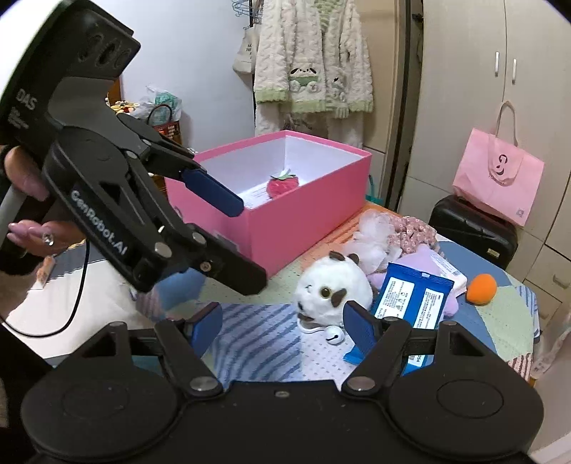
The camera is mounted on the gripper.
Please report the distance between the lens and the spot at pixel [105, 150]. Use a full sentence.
From the lens, the spot at pixel [105, 150] is about 0.101 m away.
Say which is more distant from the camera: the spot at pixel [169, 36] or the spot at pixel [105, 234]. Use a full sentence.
Between the spot at pixel [169, 36] and the spot at pixel [105, 234], the one lying at greater depth is the spot at pixel [169, 36].
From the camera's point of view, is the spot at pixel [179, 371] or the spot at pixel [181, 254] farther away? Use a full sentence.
Comparing the spot at pixel [179, 371] and the spot at pixel [181, 254], the more distant object is the spot at pixel [181, 254].
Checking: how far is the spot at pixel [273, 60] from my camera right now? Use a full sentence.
The distance from the camera to the spot at pixel [273, 60] comes out to 0.798 m.
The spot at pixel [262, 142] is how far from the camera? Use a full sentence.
The camera sees the spot at pixel [262, 142] at a depth of 0.492 m.
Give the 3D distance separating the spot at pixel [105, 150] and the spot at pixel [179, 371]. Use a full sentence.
As the crow flies, the spot at pixel [105, 150] to the spot at pixel [179, 371] is 0.107 m.
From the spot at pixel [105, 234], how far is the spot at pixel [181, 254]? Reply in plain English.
Straight-line distance, the spot at pixel [105, 234] to the spot at pixel [181, 254]: 0.032 m.
